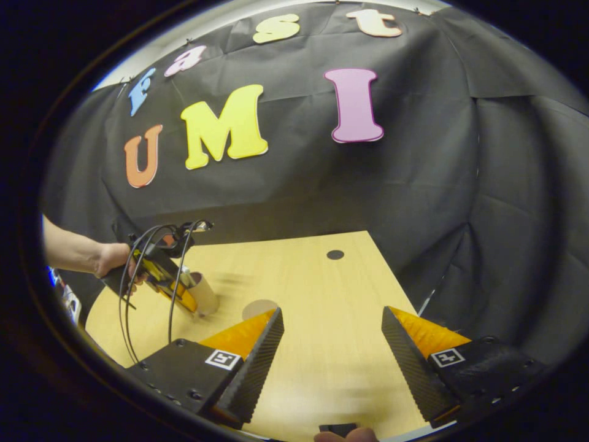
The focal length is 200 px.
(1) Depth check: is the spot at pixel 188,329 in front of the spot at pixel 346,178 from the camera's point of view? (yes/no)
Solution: yes
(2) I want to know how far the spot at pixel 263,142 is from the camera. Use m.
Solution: 0.647 m
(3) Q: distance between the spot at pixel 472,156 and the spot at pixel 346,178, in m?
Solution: 0.520 m
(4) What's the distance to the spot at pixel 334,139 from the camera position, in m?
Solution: 0.592 m
